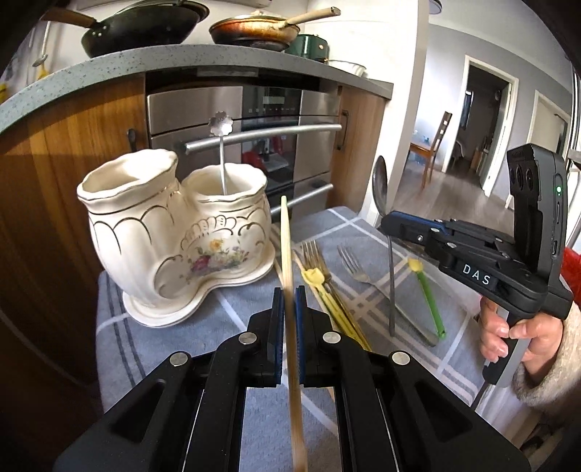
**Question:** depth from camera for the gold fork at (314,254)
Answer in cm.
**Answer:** 30.0 cm or so.

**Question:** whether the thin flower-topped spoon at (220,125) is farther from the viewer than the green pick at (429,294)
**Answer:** no

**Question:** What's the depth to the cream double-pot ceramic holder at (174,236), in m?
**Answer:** Estimated at 0.146 m.

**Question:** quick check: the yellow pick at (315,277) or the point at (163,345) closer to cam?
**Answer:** The closer one is the point at (163,345).

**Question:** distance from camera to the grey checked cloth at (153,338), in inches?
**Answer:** Maybe 7.0 in.

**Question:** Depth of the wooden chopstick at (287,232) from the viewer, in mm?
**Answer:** It's 154 mm away.

